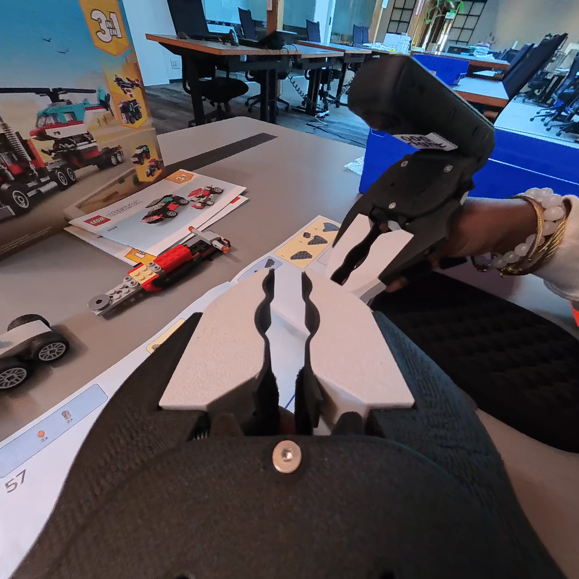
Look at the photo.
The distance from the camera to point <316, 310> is 9.6 cm.
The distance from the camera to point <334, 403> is 6.8 cm.
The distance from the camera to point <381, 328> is 8.6 cm.
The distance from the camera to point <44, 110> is 23.1 cm.
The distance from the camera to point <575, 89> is 411.5 cm.
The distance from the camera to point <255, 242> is 30.3 cm.
